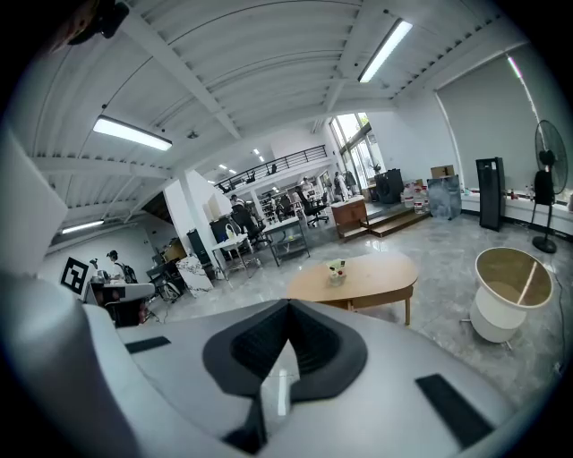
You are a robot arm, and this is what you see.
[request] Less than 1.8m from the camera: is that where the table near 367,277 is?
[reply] Yes.
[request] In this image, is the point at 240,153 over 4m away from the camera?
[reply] Yes.
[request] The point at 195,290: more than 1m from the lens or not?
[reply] Yes.
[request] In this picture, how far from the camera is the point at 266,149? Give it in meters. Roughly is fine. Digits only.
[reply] 5.8
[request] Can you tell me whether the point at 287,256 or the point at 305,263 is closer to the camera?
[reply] point at 305,263
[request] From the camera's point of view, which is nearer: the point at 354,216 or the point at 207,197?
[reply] point at 354,216
